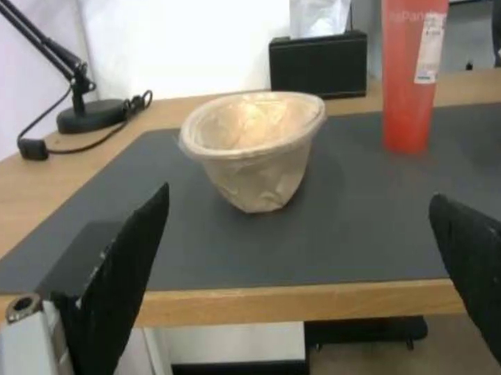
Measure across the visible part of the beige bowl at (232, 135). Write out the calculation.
Real size: about 12.8 cm
Edges: (187, 118), (306, 163)
Size in pixels = sqrt((306 - 187)^2 + (163 - 118)^2) = 127 px
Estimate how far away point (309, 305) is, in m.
0.263
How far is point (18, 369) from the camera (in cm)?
6.3
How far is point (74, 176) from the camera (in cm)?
48.9
